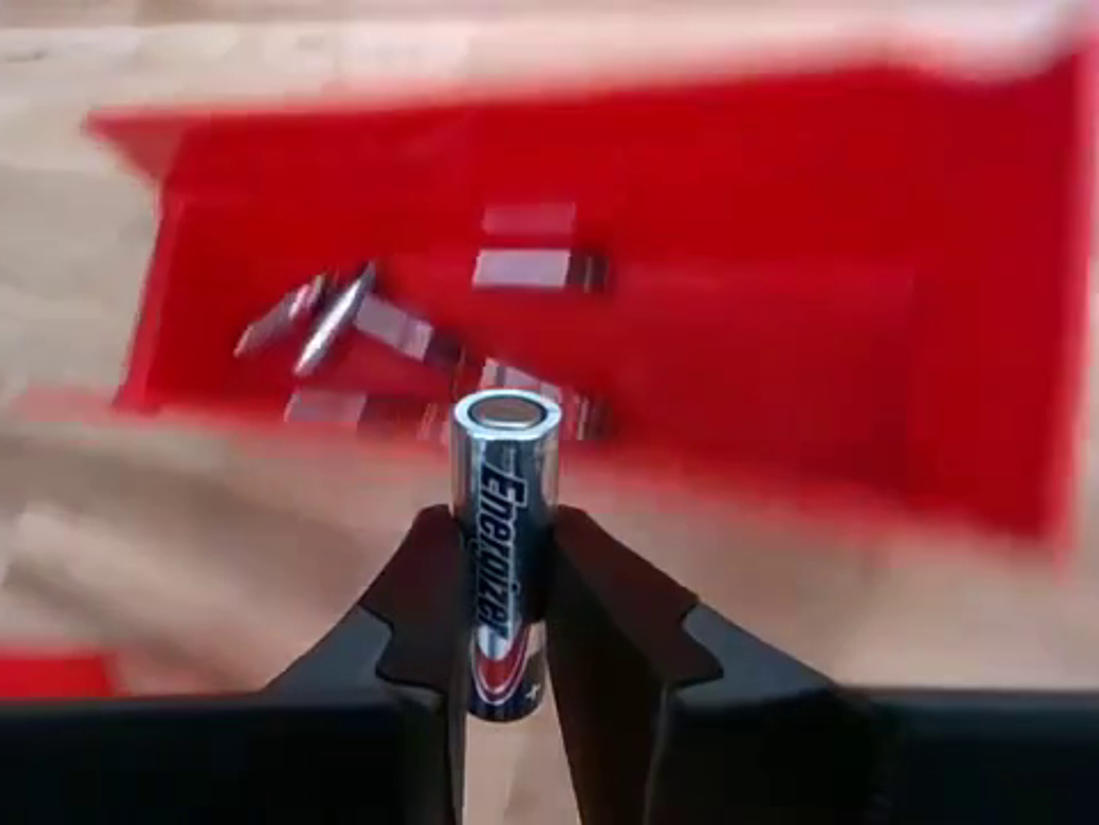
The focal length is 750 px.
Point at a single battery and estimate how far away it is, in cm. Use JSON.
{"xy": [504, 551], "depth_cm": 9.5}
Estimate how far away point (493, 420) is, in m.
0.096
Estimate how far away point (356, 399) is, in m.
0.303
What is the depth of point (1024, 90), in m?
0.150
